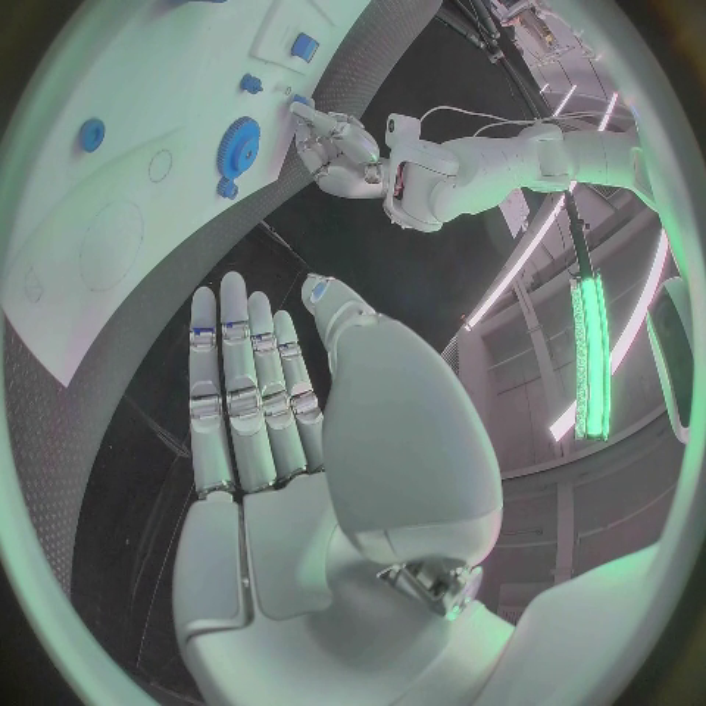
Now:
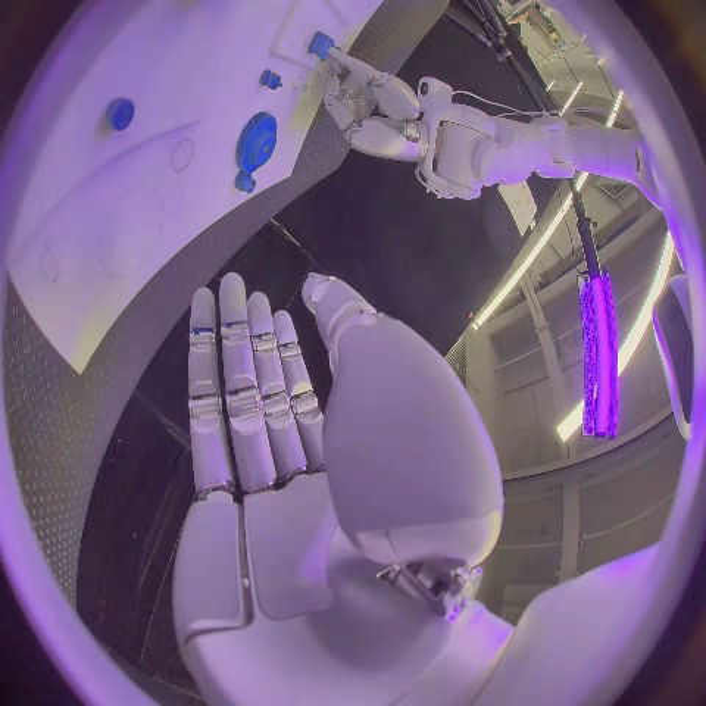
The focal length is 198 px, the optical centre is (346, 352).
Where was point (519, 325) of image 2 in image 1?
[512, 326]
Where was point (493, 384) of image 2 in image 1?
[486, 385]
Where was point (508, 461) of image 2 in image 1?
[502, 460]
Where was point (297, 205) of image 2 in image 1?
[288, 208]
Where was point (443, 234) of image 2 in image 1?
[434, 236]
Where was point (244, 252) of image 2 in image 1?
[233, 256]
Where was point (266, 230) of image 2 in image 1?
[256, 232]
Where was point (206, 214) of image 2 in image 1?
[188, 222]
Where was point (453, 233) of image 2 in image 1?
[445, 235]
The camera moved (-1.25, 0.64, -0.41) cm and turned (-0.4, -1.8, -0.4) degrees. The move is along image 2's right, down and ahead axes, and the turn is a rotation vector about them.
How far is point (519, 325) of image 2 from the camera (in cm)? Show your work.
Same point in image 1: (512, 326)
Lens distortion: too large to triangulate
Estimated depth ≈ 224.3 cm
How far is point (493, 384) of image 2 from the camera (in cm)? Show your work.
Same point in image 1: (486, 385)
Lens distortion: too large to triangulate
Estimated depth ≈ 243.4 cm
